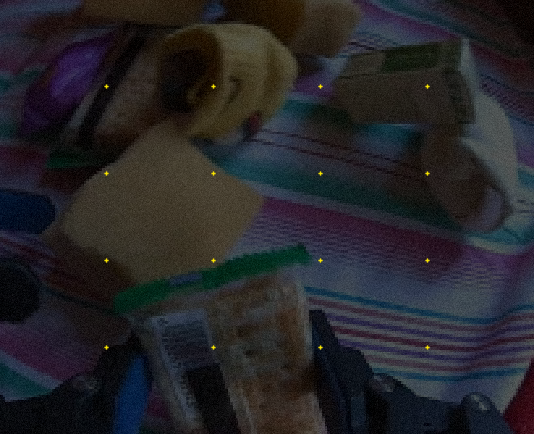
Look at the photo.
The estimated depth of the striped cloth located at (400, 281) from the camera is 15.3 cm.
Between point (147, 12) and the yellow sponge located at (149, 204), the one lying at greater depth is point (147, 12).
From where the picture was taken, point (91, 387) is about 6.9 cm away.
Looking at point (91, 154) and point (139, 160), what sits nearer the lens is point (139, 160).
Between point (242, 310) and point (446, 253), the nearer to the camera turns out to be point (242, 310).
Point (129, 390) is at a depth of 7.3 cm.
